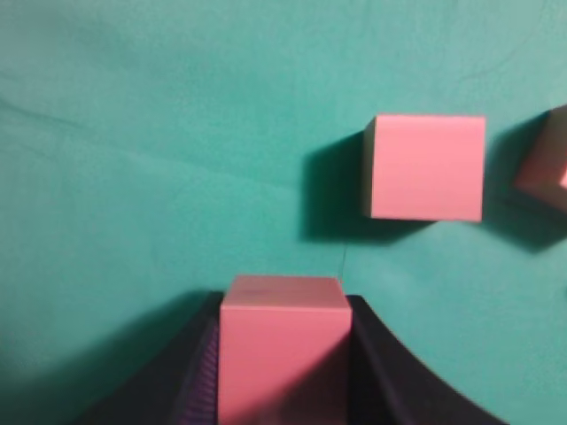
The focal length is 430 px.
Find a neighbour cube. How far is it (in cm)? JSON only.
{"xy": [427, 165], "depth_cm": 12.8}
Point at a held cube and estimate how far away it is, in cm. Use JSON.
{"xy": [282, 346], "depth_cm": 9.8}
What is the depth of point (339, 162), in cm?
15.9
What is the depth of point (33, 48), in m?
0.17
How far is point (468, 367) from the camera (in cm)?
15.3
